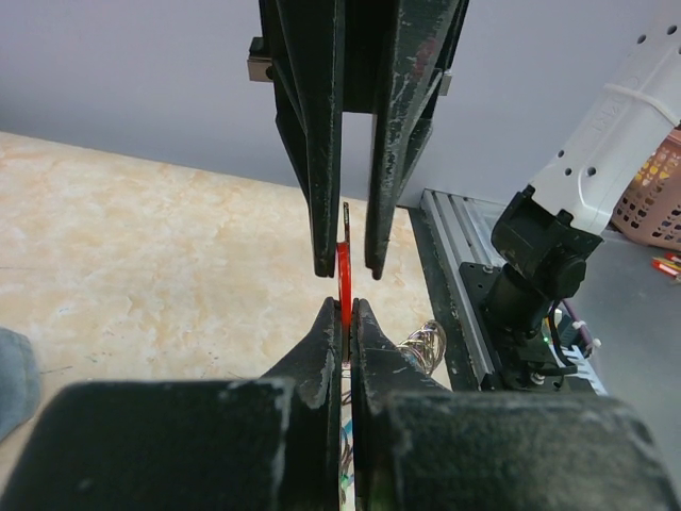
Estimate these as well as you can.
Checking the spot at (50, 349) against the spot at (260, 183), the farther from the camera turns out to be the spot at (260, 183).
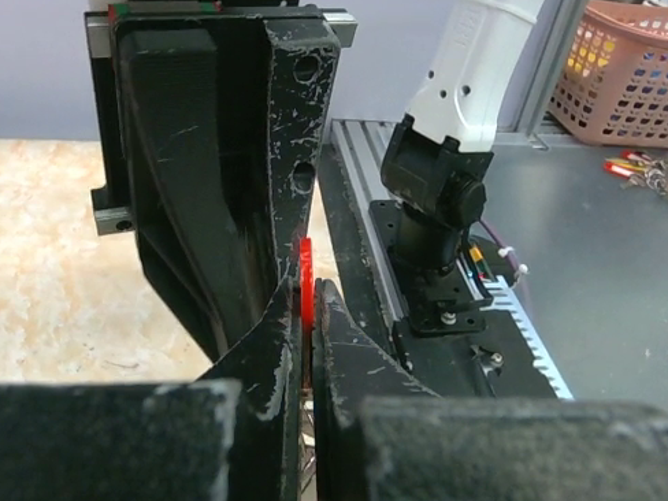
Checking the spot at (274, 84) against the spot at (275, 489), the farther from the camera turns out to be the spot at (274, 84).
